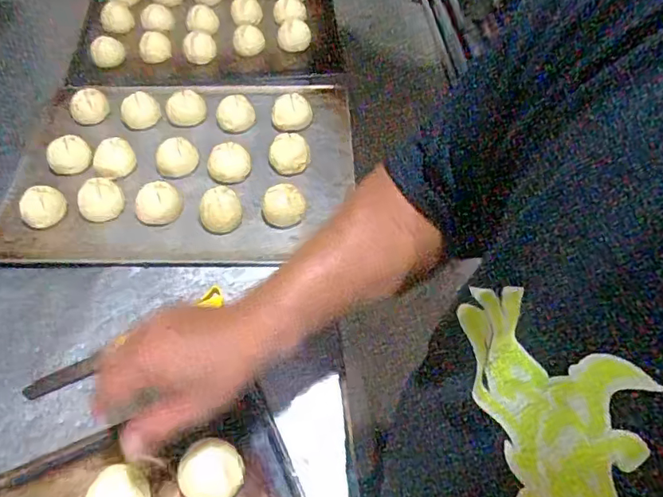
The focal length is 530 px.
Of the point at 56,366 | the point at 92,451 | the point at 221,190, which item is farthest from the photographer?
the point at 221,190

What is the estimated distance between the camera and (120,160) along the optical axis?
67.6 centimetres

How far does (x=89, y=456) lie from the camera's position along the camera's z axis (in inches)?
18.92

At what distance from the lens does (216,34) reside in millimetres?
878

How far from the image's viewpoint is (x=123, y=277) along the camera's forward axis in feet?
1.97

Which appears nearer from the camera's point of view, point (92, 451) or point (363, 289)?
point (363, 289)

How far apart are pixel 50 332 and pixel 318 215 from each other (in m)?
0.35

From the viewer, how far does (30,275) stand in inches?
23.35

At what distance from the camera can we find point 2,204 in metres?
0.64

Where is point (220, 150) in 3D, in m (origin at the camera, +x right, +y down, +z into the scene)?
(-0.149, -0.131, 0.681)

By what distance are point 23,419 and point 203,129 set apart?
1.455 feet

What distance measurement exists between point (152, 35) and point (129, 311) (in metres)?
0.49

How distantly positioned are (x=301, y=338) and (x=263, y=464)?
14.1 cm

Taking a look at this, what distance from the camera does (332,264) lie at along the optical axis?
0.43 meters

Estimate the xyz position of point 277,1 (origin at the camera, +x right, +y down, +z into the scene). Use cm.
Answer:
(-10.0, -45.3, 93.2)

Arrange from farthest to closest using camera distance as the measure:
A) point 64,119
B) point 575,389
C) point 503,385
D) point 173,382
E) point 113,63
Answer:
point 113,63 → point 64,119 → point 173,382 → point 503,385 → point 575,389

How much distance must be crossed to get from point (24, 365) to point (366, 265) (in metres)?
0.38

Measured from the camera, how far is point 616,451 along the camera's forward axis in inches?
8.95

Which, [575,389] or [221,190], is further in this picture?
[221,190]

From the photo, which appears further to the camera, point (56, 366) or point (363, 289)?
point (56, 366)

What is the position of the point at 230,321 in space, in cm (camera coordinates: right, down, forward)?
(-8.1, 5.7, 41.4)

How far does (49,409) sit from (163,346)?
0.704ft

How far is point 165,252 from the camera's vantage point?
0.62 meters
